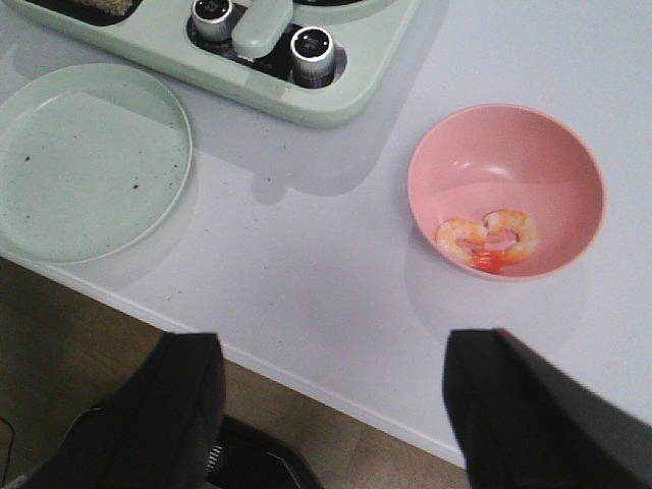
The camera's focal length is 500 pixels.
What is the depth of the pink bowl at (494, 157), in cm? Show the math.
Physical span ≈ 12.8 cm
Edges: (506, 105), (506, 279)
Apparent span = 279 − 105 = 174 px
Depth = focal length × physical span / apparent span = 500 × 12.8 / 174 = 36.8 cm
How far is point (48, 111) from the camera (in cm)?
44.9
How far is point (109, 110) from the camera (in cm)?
44.6
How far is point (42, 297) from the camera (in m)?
1.23
